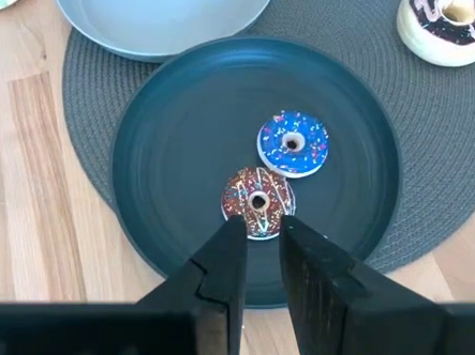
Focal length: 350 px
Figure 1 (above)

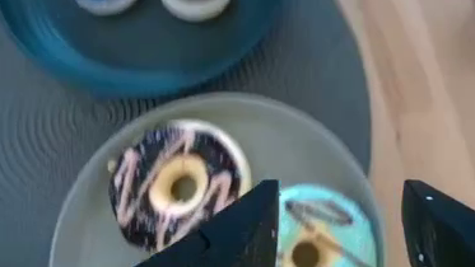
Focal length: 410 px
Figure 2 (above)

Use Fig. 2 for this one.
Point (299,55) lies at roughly 11 inches from the camera.
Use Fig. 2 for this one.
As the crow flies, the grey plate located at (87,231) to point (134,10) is 6 inches.
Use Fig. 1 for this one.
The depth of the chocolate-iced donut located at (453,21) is 11 inches.
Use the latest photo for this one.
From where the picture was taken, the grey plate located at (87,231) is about 10 inches away.
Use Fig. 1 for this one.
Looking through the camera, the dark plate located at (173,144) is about 10 inches away.
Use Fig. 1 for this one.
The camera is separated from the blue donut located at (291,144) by 10 inches.
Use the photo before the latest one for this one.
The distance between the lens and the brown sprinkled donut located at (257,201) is 9 inches.
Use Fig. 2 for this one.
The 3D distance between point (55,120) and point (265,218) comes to 9 inches.
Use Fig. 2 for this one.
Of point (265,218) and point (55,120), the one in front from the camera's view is point (265,218).
